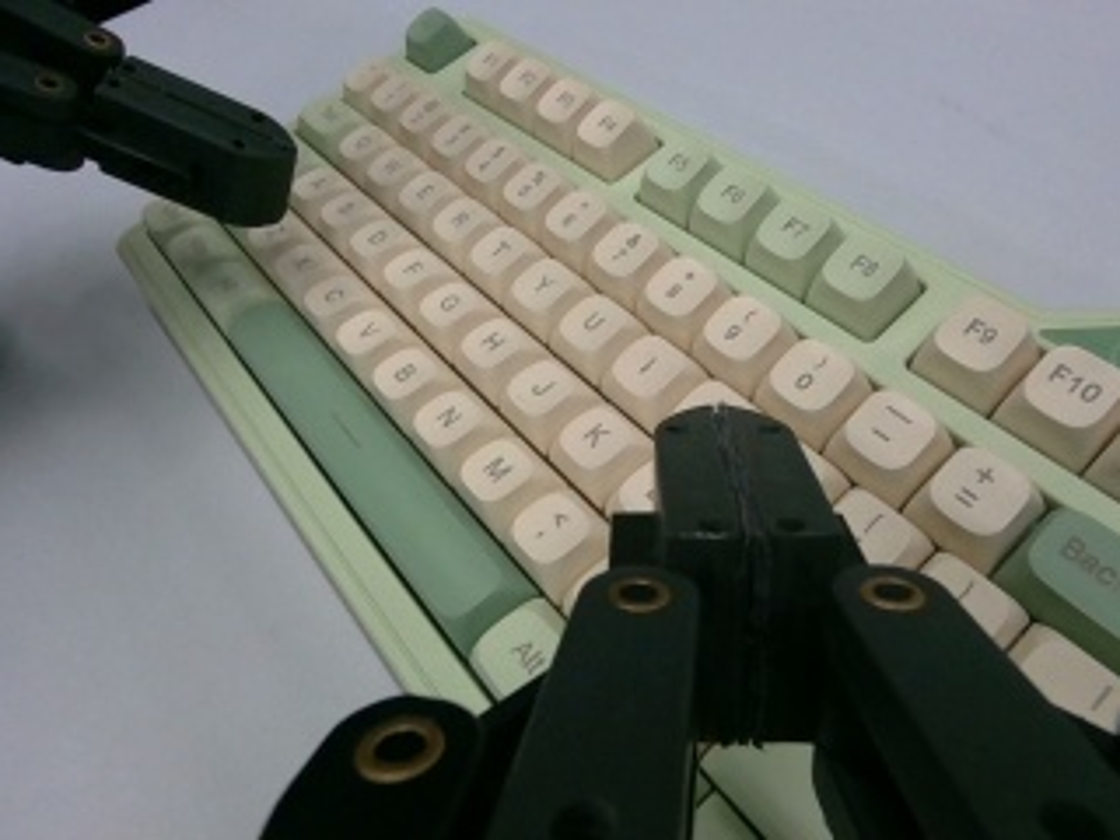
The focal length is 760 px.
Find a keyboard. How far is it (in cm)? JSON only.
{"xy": [540, 274], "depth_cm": 18.3}
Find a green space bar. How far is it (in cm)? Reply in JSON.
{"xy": [463, 575], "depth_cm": 14.3}
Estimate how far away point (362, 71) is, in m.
0.249
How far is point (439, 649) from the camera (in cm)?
14.0
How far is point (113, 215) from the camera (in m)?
0.285
